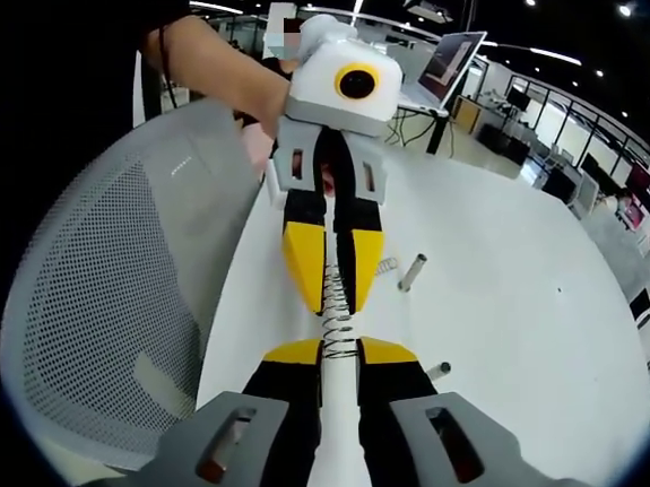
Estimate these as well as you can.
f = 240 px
- depth of the point at column 288, row 321
In inches, please. No need to be exact. Just the number.
= 9
- Quick one: the point at column 527, row 307 nearer the lens than the point at column 343, row 366? Reply YES or NO.
= NO
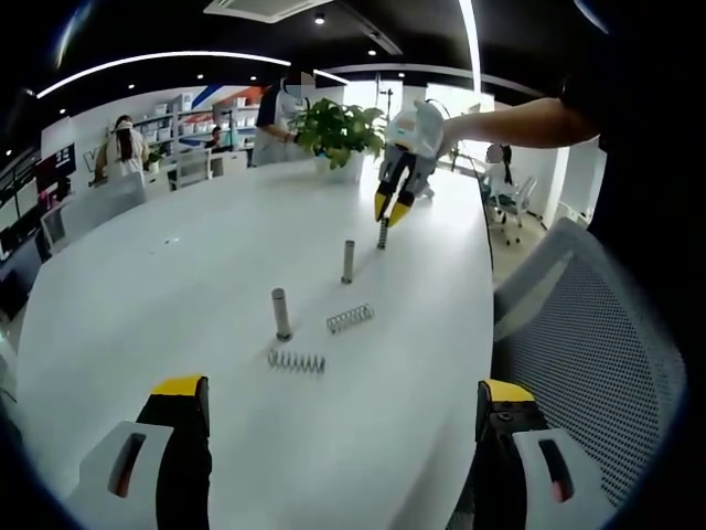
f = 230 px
- depth of the potted plant at pixel column 337, row 126
In inches, please. No need to be exact. Just the number.
= 27
- Quick one: the point at column 519, row 339 nearer the lens than the point at column 451, row 244? Reply YES or NO.
= YES
